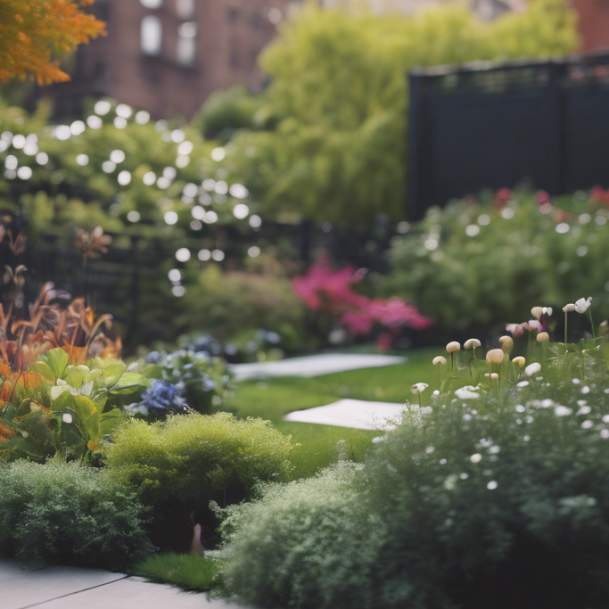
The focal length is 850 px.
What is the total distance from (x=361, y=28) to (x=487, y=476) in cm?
1377

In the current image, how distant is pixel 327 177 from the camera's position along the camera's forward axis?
15061 mm

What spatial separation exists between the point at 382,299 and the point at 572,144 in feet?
12.0

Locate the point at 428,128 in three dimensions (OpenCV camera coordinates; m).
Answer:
(1.96, -2.78, 13.29)

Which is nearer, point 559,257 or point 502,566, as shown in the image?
point 502,566

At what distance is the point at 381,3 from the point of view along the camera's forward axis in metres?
16.9

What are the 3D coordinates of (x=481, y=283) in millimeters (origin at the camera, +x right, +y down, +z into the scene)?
(2110, -247, 10098)

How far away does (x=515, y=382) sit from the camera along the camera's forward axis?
3.80 metres

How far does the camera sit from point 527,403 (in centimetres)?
307

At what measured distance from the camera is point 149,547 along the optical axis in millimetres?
3530

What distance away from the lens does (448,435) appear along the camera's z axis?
296cm

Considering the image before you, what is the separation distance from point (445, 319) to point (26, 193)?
531 centimetres

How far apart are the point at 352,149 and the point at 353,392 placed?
27.5ft

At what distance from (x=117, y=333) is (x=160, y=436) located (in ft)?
15.9

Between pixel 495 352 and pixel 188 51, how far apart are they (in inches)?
1416

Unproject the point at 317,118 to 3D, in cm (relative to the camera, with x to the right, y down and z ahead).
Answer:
(25, -347, 1566)

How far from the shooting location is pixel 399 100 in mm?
15023

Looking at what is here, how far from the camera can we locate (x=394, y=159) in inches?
578

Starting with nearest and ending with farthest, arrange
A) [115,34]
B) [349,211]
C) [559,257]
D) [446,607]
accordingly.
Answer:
[446,607] < [559,257] < [349,211] < [115,34]

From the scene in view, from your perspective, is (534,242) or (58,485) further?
(534,242)

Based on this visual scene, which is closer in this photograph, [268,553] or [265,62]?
[268,553]

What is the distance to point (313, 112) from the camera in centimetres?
1569

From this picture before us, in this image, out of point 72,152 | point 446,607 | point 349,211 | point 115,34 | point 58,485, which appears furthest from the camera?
point 115,34
